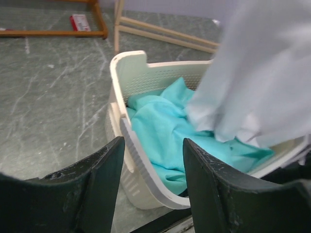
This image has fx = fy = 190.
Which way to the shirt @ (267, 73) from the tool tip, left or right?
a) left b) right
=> b
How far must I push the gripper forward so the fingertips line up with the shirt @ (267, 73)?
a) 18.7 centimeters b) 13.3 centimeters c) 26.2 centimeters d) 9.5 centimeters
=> b
